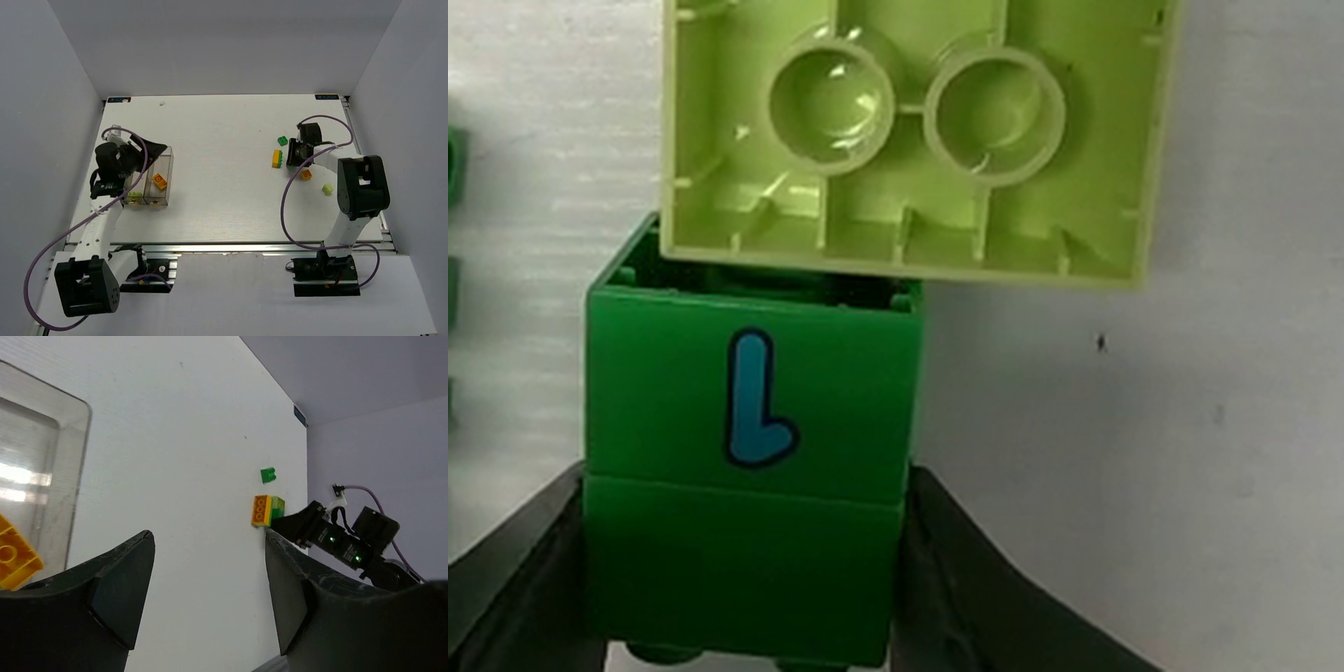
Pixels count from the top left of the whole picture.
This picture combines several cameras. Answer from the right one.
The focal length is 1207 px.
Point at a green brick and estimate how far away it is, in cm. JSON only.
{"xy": [750, 482], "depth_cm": 11.9}
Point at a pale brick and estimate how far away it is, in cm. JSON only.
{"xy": [918, 106], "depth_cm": 11.5}
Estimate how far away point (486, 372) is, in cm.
15.3
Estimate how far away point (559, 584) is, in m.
0.112
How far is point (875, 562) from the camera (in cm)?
12.0
